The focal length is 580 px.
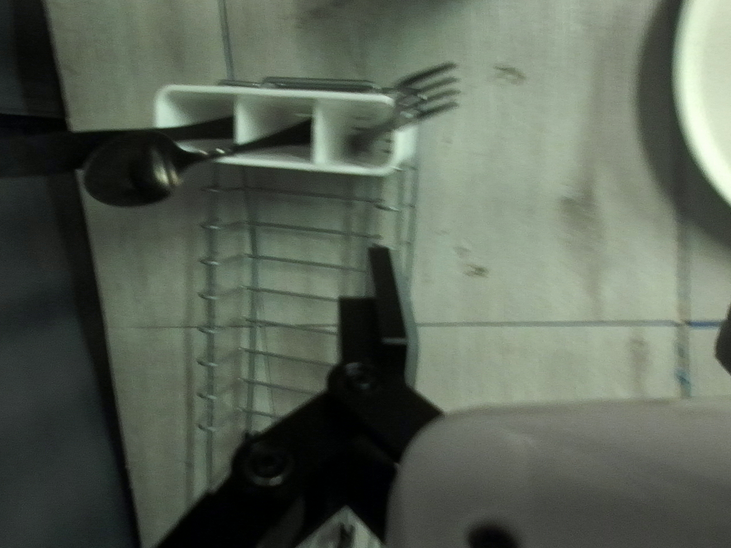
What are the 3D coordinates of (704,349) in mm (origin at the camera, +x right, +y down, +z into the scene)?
(241, 54, 431)

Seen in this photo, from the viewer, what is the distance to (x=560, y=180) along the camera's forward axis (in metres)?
0.43

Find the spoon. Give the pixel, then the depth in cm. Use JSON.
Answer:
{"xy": [135, 168], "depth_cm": 34.4}

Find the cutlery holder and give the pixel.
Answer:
(352, 168)

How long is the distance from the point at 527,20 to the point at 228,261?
0.29m

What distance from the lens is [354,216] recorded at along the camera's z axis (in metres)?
0.46

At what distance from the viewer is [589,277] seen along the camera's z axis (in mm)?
437

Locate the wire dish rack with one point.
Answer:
(297, 295)

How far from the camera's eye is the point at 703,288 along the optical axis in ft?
1.39

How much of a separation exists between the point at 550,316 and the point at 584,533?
0.40m

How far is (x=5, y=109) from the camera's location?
49.0cm

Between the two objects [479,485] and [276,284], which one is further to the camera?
[276,284]

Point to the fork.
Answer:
[386, 125]

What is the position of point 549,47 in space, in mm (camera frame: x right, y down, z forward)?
(127, -158, 416)

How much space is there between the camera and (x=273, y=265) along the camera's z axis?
478 millimetres

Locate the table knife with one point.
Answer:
[5, 156]

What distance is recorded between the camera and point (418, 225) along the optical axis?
0.45m

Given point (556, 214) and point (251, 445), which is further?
point (556, 214)

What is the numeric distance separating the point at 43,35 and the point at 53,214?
6.01 inches

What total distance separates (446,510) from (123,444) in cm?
54.1

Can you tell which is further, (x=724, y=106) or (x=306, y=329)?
(x=306, y=329)

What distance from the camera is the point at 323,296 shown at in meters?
0.47
